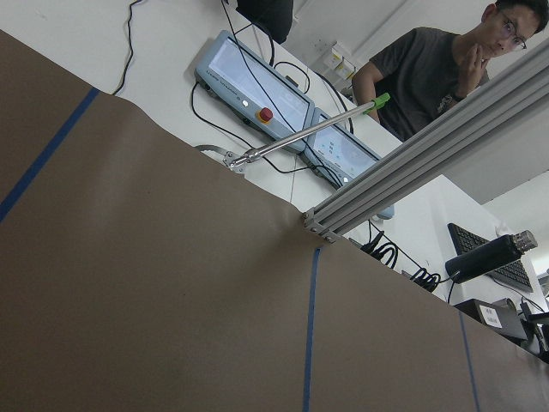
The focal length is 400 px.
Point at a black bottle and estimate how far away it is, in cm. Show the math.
Pixel: (508, 248)
Edges: (449, 274), (533, 237)
Size in the image = √((533 - 449)² + (274 - 237)²) = 92 px
Actual size ≈ 22.6 cm
Distance from the camera = focal length × actual size / size in the image = 400 × 22.6 / 92 = 98.3 cm
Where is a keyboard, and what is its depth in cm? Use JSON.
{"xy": [511, 274], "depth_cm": 133.6}
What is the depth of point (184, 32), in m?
0.91
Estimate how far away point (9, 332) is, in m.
0.34
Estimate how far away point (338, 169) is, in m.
0.96
